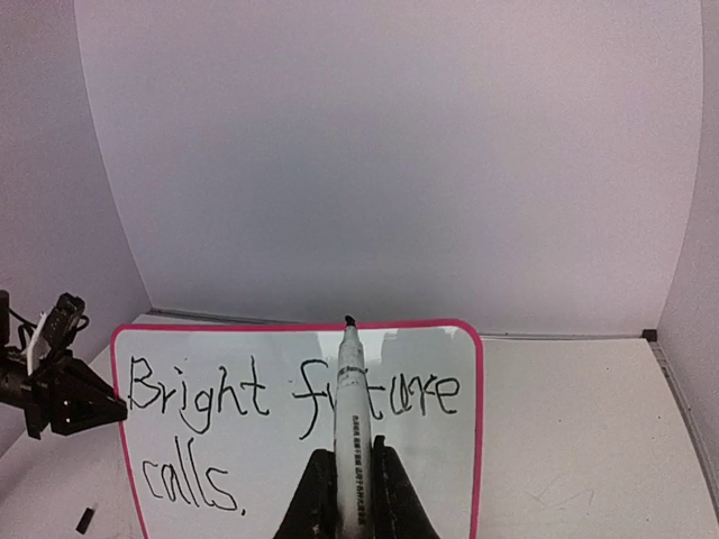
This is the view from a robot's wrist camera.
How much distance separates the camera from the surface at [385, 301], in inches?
It's roughly 27.7 in from the lens.
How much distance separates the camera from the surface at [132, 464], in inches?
It's roughly 12.5 in from the lens.
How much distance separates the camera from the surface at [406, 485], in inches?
It's roughly 2.8 in from the lens.
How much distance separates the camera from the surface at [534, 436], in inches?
It's roughly 17.5 in from the lens.
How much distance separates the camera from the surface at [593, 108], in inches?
It's roughly 17.2 in from the lens.
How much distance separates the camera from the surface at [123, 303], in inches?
It's roughly 33.2 in from the lens.
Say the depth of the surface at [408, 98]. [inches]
20.3 in from the camera.
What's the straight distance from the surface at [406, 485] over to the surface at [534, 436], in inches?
18.7 in
